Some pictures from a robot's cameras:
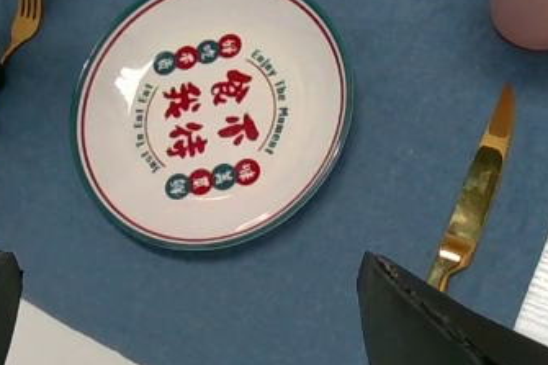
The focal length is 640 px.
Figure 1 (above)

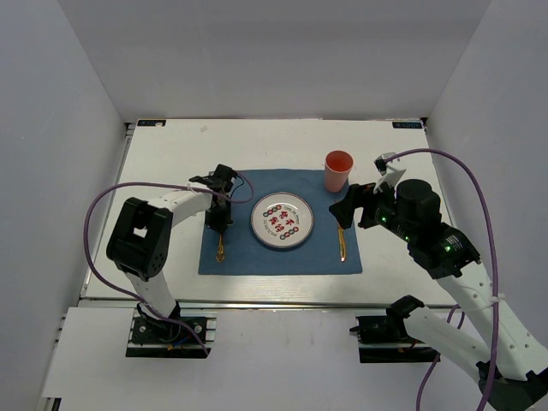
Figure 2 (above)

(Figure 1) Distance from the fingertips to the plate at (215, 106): 31 centimetres.
